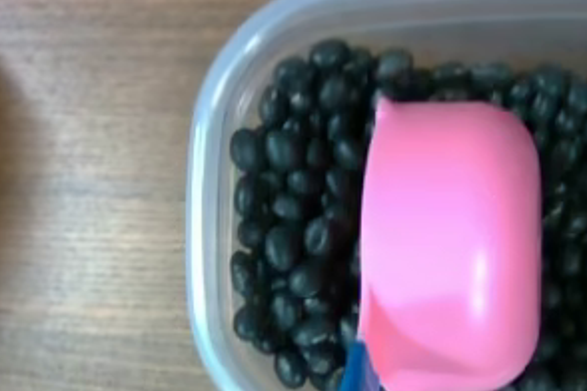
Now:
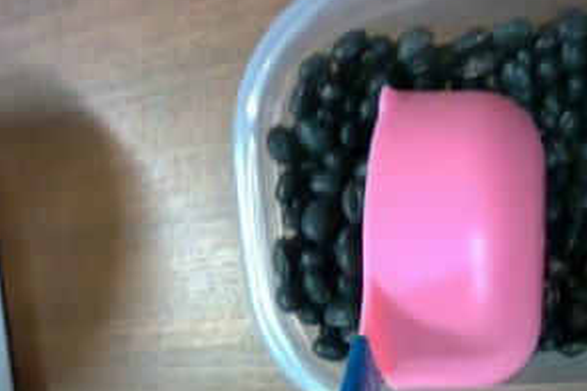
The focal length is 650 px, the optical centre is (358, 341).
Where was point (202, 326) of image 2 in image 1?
[98, 312]
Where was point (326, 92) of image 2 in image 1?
[297, 100]
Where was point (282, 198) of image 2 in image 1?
[241, 207]
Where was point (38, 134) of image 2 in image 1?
out of view
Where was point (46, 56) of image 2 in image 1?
out of view
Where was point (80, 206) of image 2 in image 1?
out of view
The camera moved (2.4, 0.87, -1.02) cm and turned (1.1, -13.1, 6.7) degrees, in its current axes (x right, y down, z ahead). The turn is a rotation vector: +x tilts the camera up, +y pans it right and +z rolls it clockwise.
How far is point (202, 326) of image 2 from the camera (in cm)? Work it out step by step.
In image 1: (98, 312)
Lens distortion: small
Without the rotation = (98, 312) rotated by (-1.1, 13.1, -6.7) degrees = (257, 346)
Disparity in x = 257 - 202 = 55 px
Pixels from centre = 257 - 358 = -101 px
Depth = (focal length * move right - pixels from centre * move ahead) / disparity = (650 * 2.4 - (-101) * (-1.02)) / 55 = (1560 - 103.02) / 55 = 1456.98 / 55 = 26.5 cm
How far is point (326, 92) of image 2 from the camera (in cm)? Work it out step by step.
In image 1: (297, 100)
Lens distortion: small
Without the rotation = (297, 100) rotated by (-1.1, 13.1, -6.7) degrees = (419, 114)
Disparity in x = 419 - 326 = 93 px
Pixels from centre = 419 - 358 = 61 px
Depth = (focal length * move right - pixels from centre * move ahead) / disparity = (650 * 2.4 - 61 * (-1.02)) / 93 = (1560 - (-62.22)) / 93 = 1622.22 / 93 = 17.4 cm
